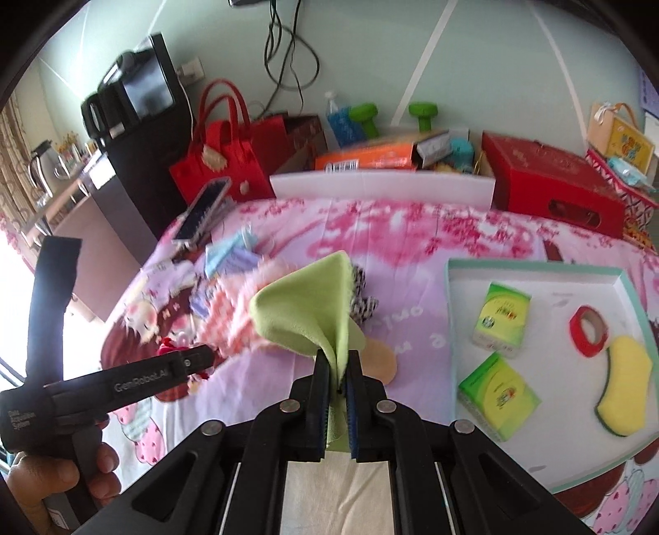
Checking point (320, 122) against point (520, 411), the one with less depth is point (520, 411).
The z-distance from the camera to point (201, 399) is 8.9 inches.
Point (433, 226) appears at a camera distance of 12.9 inches.
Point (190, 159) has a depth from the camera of 18.9 inches.
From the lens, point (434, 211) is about 13.8 inches away.
